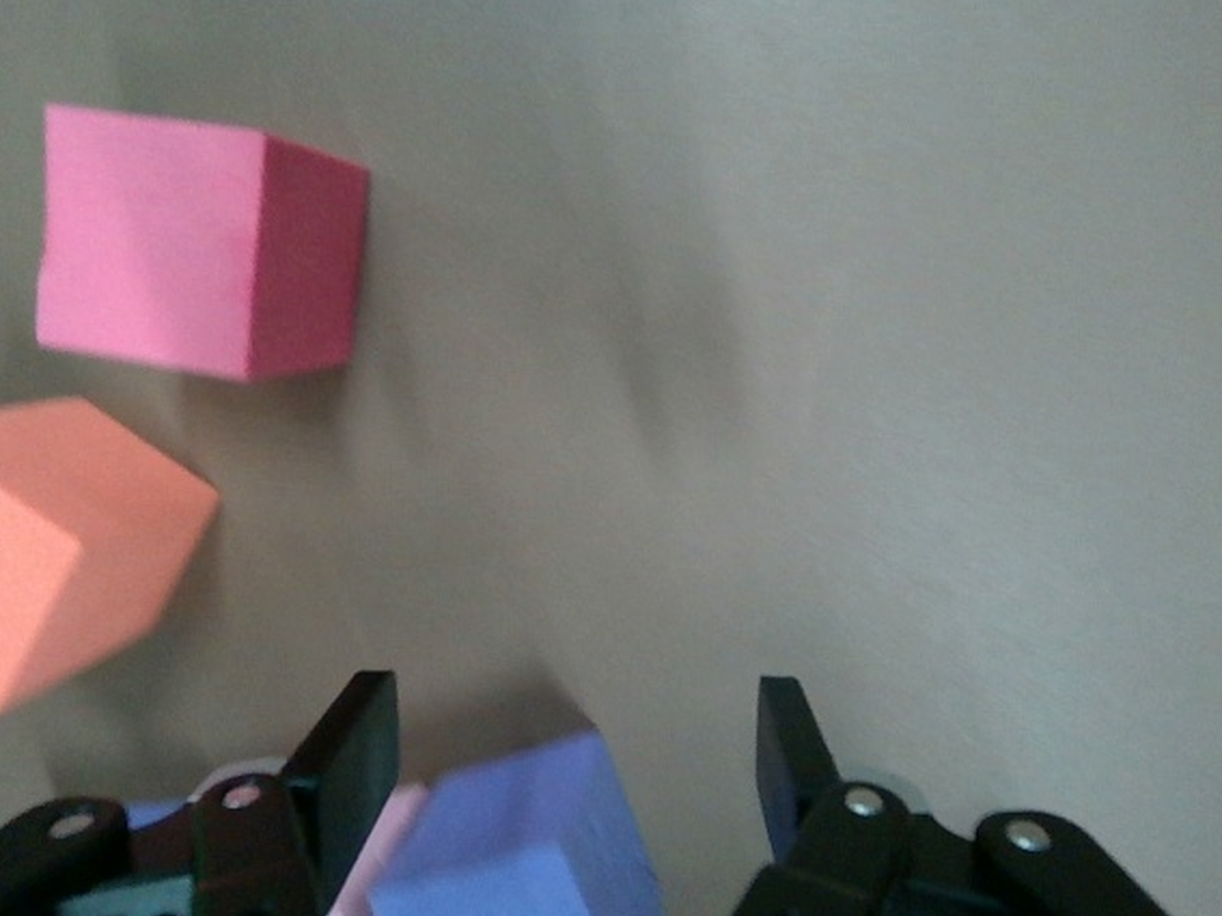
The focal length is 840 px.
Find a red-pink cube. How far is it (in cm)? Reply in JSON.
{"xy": [195, 251], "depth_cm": 20.3}
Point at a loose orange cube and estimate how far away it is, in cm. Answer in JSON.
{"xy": [52, 544], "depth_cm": 22.0}
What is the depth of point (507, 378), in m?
0.258
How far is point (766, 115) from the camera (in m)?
0.238
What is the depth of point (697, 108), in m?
0.240
